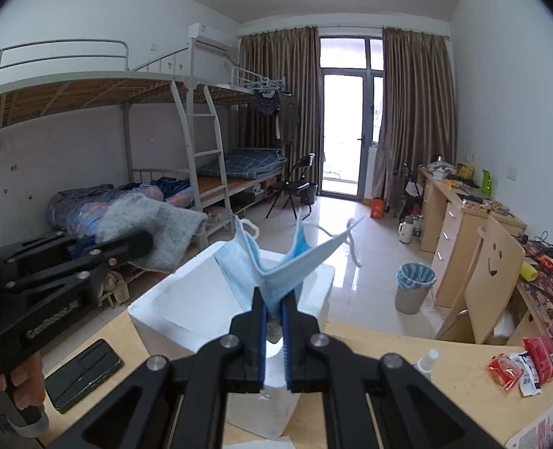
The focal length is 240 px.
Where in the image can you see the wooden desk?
[411,357]

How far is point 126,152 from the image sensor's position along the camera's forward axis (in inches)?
81.17

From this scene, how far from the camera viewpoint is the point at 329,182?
3.704 meters

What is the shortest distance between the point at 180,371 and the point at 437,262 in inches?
74.46

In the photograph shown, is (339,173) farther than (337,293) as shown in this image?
Yes

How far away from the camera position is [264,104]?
2.513 meters

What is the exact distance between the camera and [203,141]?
3.170 metres

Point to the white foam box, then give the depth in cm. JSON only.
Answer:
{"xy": [179, 302], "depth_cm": 25.2}

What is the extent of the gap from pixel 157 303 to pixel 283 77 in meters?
3.735

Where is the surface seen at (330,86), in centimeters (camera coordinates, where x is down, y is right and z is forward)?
(-211.0, 82.8, 314.5)

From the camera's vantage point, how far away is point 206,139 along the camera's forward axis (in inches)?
126.38

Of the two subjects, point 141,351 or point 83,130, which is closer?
point 141,351

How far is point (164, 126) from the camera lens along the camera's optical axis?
2489mm

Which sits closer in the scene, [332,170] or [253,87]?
[253,87]

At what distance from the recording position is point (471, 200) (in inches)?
48.78

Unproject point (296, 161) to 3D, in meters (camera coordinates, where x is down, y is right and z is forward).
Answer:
(-0.960, 0.299, 3.582)

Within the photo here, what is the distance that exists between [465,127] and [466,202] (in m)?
1.820

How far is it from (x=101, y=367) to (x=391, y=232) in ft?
9.250

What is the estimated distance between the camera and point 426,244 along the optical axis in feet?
6.858
